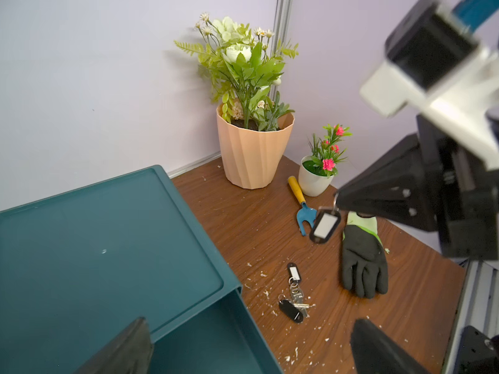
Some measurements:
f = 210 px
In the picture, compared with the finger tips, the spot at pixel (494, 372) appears lower.
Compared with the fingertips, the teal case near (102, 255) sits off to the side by 13.8 cm left.
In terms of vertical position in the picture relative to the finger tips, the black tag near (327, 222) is further up.
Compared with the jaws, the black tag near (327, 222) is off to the right.
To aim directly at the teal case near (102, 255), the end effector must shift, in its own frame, down.
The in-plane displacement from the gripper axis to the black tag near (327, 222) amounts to 8.3 cm right and 3.0 cm down.
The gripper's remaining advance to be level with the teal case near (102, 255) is 9.2 cm.
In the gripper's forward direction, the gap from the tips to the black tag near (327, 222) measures 12.9 cm.
